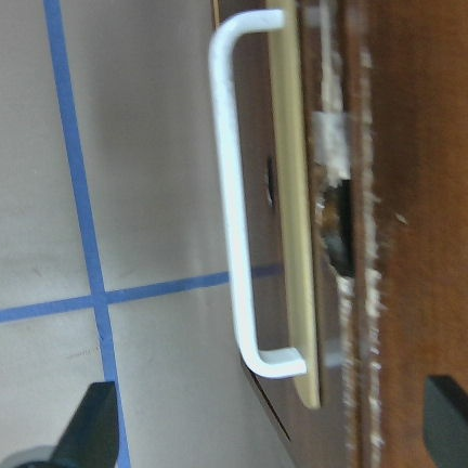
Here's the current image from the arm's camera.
Still short of the handle located at (284,362) after the jaws advance 5 centimetres straight ahead? Return a boolean.
true

Relative to my gripper, is the handle located at (284,362) on the left or the right?
right

